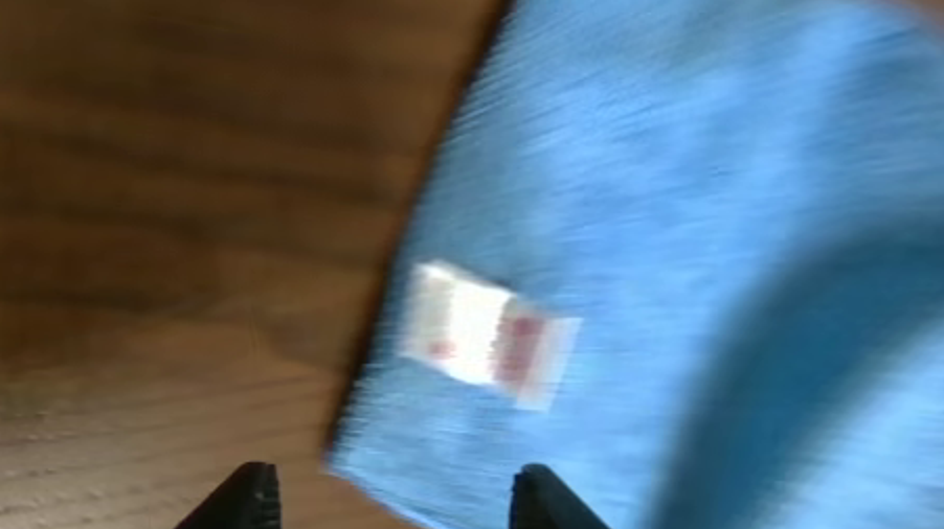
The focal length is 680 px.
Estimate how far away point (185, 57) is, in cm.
12.4
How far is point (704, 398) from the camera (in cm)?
18.8
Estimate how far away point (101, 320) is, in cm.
12.2
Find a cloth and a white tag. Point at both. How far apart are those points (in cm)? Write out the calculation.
Cloth: at (744, 172), depth ≈ 17.2 cm
White tag: at (478, 335), depth ≈ 15.5 cm
Gap across the image ≈ 8.0 cm
Depth gap = 17.2 - 15.5 = 1.7 cm
Straight-line distance = √(gap across the image² + depth gap²) = √(8.0² + 1.7²) = 8.2 cm
